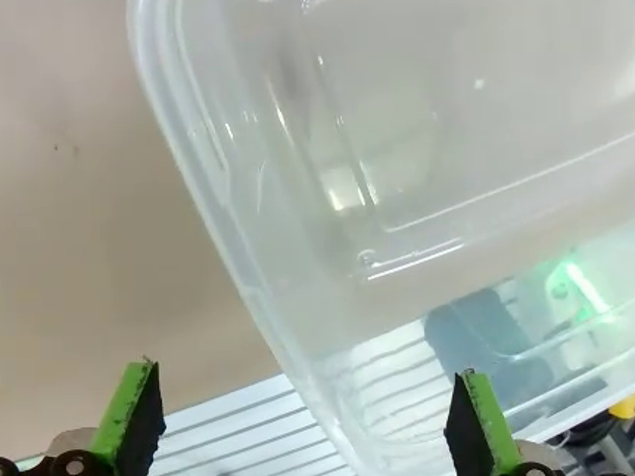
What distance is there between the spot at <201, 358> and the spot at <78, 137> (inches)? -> Approx. 5 inches
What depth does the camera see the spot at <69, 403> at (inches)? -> Approx. 10 inches
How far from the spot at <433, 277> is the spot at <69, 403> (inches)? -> Approx. 8 inches
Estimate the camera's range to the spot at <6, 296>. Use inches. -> Approx. 9 inches
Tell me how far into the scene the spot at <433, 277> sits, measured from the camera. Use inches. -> Approx. 10 inches
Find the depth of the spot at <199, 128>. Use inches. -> Approx. 7 inches
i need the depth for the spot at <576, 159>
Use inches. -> Approx. 10 inches
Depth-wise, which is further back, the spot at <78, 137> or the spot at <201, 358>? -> The spot at <201, 358>
